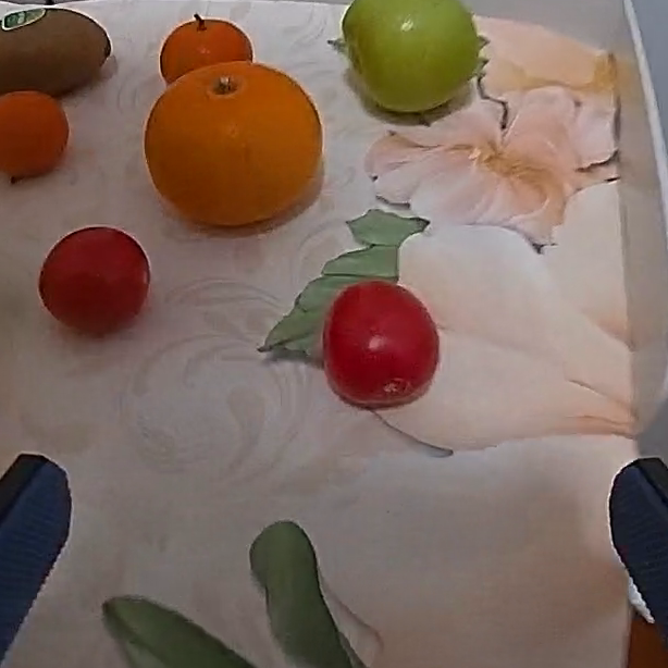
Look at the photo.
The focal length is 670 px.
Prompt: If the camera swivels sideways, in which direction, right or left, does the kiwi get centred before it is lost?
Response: left

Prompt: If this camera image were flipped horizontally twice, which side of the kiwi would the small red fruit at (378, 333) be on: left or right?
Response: right

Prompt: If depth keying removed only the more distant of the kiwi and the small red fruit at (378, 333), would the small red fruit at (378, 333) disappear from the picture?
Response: no

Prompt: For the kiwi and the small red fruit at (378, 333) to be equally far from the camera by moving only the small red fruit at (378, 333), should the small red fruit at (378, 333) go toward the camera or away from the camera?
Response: away from the camera

